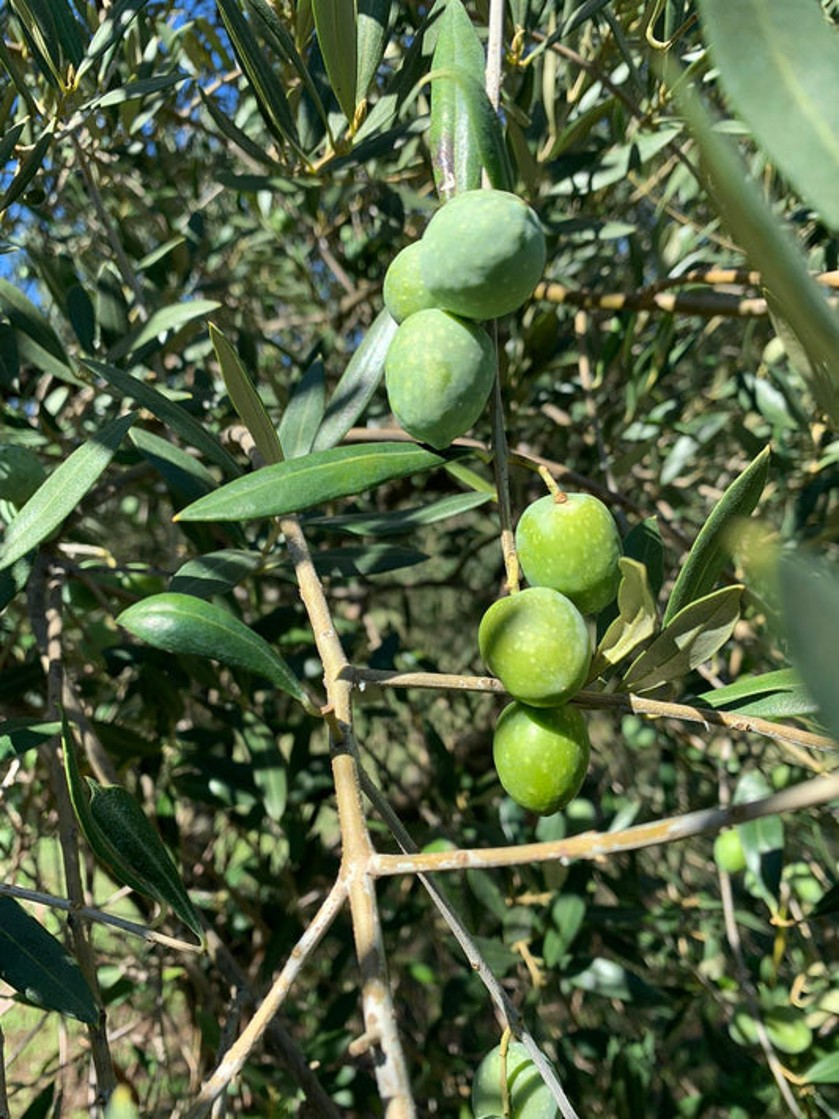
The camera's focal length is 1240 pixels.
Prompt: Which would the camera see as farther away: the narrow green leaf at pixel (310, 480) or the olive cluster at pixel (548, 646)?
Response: That would be the narrow green leaf.

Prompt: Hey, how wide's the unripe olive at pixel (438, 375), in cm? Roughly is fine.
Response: 2 cm, roughly.

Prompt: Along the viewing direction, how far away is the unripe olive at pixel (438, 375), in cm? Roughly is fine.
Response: Somewhere near 22 cm.

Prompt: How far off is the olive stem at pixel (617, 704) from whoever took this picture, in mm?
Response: Estimated at 215 mm.

